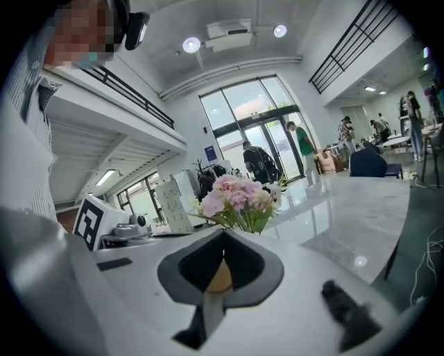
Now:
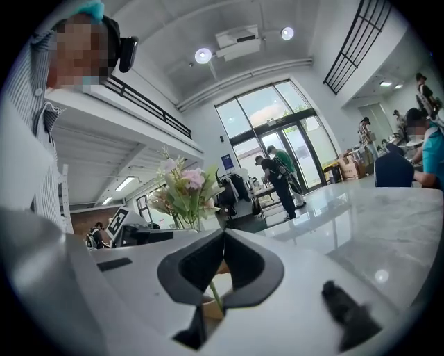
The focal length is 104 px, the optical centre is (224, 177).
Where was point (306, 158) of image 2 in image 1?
[287, 152]
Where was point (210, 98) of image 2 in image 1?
[195, 88]
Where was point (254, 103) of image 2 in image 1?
[239, 96]
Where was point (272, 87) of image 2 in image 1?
[259, 81]
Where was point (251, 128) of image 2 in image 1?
[235, 120]
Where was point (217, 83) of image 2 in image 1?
[203, 74]
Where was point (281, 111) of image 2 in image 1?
[265, 106]
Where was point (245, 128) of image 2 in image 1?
[229, 121]
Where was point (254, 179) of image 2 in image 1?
[237, 170]
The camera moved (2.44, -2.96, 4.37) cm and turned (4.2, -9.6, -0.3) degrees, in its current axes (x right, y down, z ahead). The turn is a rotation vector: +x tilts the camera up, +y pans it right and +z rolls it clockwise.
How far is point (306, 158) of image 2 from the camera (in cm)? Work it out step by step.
In image 1: (287, 152)
Lens distortion: too large to triangulate
Depth by eye ≈ 302.7 cm
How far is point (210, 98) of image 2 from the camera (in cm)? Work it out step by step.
In image 1: (195, 88)
Lens distortion: too large to triangulate
Depth by eye ≈ 369.7 cm
